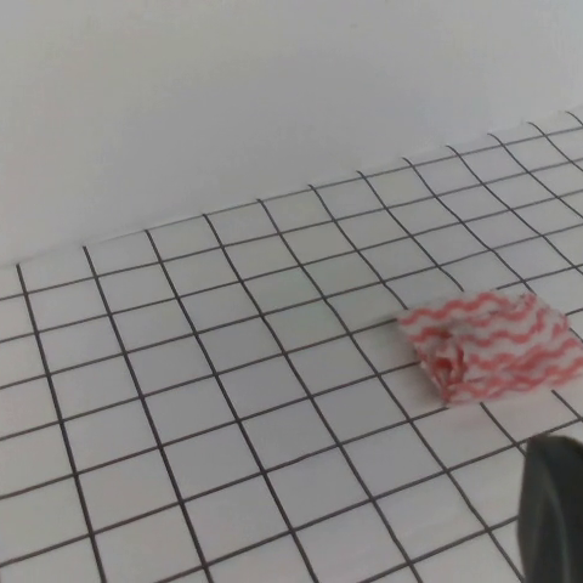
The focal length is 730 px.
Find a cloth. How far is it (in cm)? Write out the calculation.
Location: (490, 345)
Opposite edges: (419, 358), (570, 329)
Size in pixels = sqrt((570 - 419)^2 + (358 - 329)^2) = 154 px
Actual size ≈ 10.5 cm
Depth = focal length * actual size / size in pixels = 730 * 10.5 / 154 = 49.8 cm
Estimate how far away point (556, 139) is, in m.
0.698
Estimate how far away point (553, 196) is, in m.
0.631
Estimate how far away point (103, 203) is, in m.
0.540
